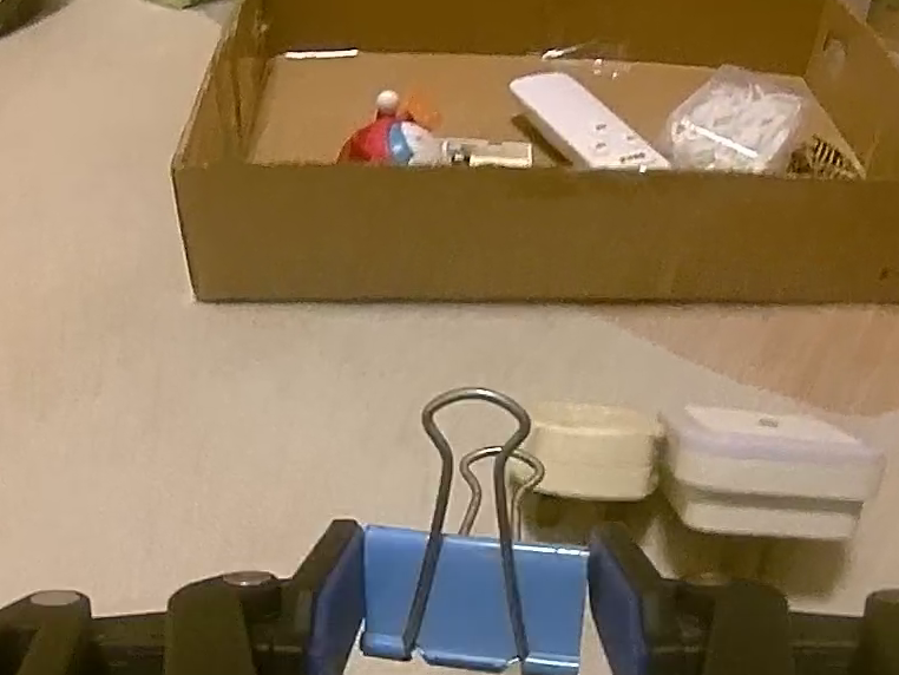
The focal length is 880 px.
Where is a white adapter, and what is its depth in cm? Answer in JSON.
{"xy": [584, 452], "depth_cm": 24.4}
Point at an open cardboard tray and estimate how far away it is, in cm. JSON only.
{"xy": [575, 238], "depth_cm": 32.0}
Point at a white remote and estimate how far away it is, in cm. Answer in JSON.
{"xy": [584, 120], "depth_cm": 41.0}
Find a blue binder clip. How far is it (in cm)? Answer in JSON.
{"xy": [476, 600], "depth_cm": 14.0}
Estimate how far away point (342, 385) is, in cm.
30.7
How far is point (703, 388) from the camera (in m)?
0.318
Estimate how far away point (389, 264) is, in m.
0.324
